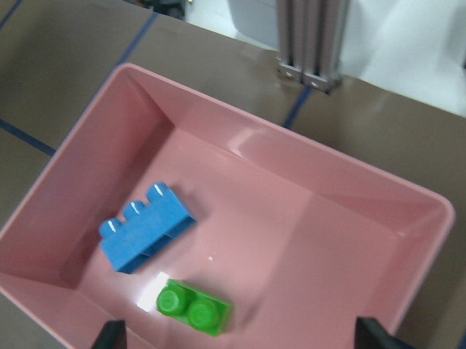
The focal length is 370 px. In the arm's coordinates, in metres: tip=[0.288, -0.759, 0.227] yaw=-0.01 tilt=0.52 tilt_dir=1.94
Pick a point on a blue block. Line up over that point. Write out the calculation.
Blue block: pixel (129, 243)
Where the gripper would land: (274, 332)
Offset right in the picture ≈ -0.137 m
Offset up in the picture ≈ 0.090 m
Picture right, in the arm's axes = (cos(yaw), sin(yaw)) = (cos(-0.01), sin(-0.01)) = (1.000, -0.010)
Picture up, in the arm's axes = (-sin(yaw), cos(yaw)) = (0.010, 1.000)
Move = offset right * picture right + offset up * picture up = -0.137 * (1.000, -0.010) + 0.090 * (0.010, 1.000) = (-0.136, 0.091) m
Target = tip + move = (0.288, -0.759) + (-0.136, 0.091) = (0.152, -0.668) m
Length of the move = sqrt((-0.136)^2 + 0.091^2) = 0.164 m
Lined up already (within 0.02 m)? 0.164 >= 0.02, so no
